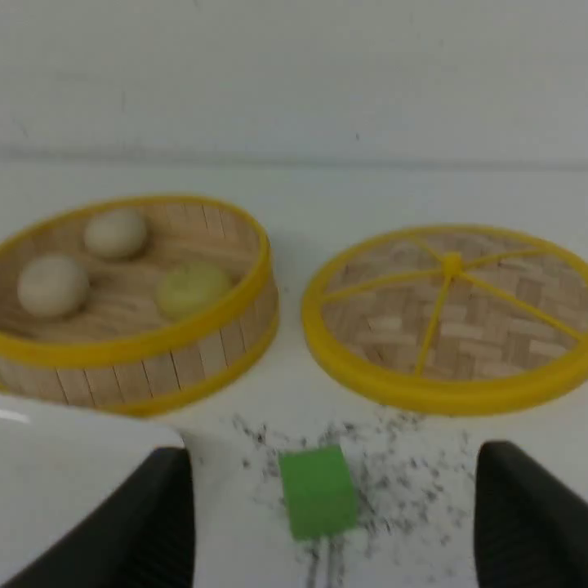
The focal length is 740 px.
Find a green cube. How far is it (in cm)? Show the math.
Pixel: (314, 472)
Opposite edges: (312, 450), (327, 535)
Apparent size = √((327 - 312)² + (535 - 450)²) = 86 px
Real size ≈ 4.5 cm
Depth = focal length · real size / apparent size = 740 · 4.5 / 86 = 38.7 cm
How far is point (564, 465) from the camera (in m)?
0.427
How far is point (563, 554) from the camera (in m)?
0.082
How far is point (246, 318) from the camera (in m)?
0.507
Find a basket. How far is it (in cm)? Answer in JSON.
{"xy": [115, 360], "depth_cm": 45.9}
